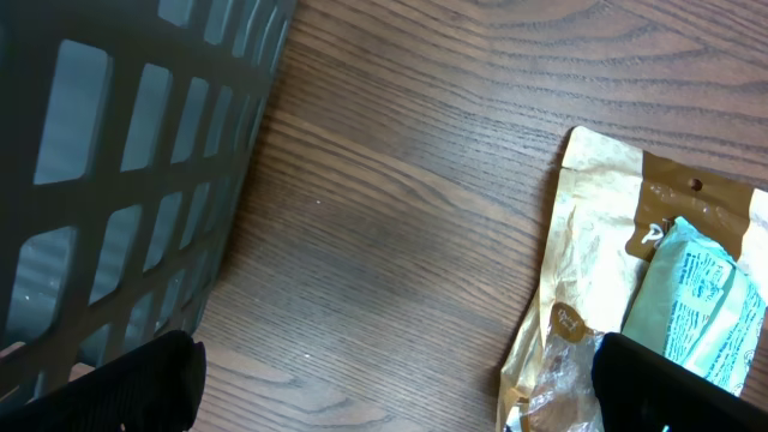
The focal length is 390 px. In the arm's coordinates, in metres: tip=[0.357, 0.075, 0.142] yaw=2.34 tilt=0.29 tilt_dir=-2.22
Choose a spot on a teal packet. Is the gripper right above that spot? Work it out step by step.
Teal packet: at (697, 312)
Spot straight below the gripper: (394, 231)
Gap right in the image ≈ 0.153 m
Gap up in the image ≈ -0.027 m
Image right, in the arm's axes = (cos(yaw), sin(yaw)) = (cos(2.34), sin(2.34)) = (-0.696, 0.718)
Image up, in the arm's axes = (-sin(yaw), cos(yaw)) = (-0.718, -0.696)
Move = gap right * image right + gap up * image up = 0.153 * (-0.696, 0.718) + (-0.027) * (-0.718, -0.696) = (-0.087, 0.129) m
Target = tip + move = (0.357, 0.075) + (-0.087, 0.129) = (0.270, 0.204) m
Length of the move = sqrt((-0.087)^2 + 0.129^2) = 0.156 m
Lined up (within 0.02 m)? 0.156 >= 0.02, so no
